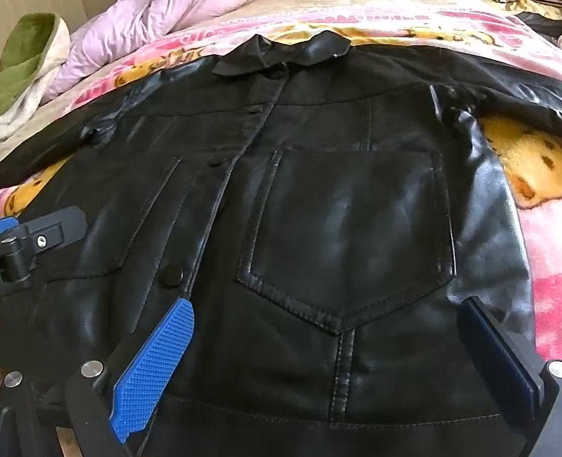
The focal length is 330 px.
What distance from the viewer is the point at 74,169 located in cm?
32.7

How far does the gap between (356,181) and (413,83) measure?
161mm

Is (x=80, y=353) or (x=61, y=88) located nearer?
(x=80, y=353)

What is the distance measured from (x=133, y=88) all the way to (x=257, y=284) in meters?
0.395

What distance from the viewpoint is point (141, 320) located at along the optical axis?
191 millimetres

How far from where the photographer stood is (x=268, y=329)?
6.85 inches

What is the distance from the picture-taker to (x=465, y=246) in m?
0.167

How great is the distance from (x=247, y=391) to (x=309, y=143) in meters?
0.210

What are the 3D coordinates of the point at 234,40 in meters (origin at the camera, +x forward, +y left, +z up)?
(0.590, 0.107, 0.383)

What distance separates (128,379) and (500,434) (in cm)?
15.8

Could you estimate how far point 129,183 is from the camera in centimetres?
27.1

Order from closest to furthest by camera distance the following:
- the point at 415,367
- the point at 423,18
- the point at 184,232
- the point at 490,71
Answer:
the point at 415,367 → the point at 184,232 → the point at 490,71 → the point at 423,18

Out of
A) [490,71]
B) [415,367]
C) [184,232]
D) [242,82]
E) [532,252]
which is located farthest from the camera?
[242,82]

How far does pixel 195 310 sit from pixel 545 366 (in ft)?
0.590

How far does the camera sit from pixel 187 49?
0.621 metres

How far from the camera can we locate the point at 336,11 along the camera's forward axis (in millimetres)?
670

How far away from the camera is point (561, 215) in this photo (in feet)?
0.584

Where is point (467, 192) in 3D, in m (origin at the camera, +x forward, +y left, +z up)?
(0.186, -0.120, 0.023)

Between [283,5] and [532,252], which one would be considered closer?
[532,252]

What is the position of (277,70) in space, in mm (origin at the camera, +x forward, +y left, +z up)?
(405, 9, 212)

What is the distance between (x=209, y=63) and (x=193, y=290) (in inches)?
15.68

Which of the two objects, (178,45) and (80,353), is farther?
(178,45)

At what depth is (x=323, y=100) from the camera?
341 millimetres
